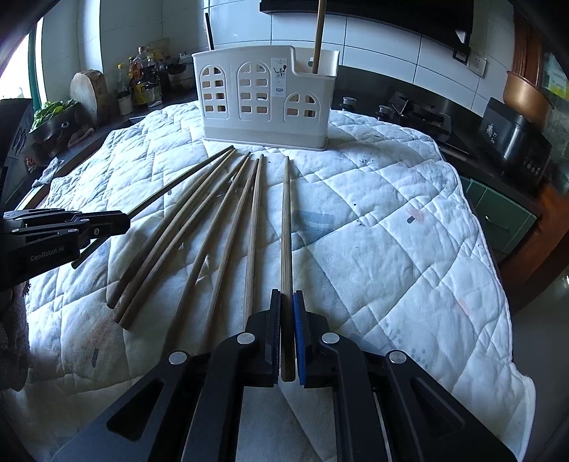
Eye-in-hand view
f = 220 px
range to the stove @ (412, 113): 21.1 inches
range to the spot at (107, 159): 11.3 inches
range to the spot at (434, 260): 6.3 inches
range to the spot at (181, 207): 7.6 inches
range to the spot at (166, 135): 12.8 inches
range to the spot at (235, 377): 2.2 inches
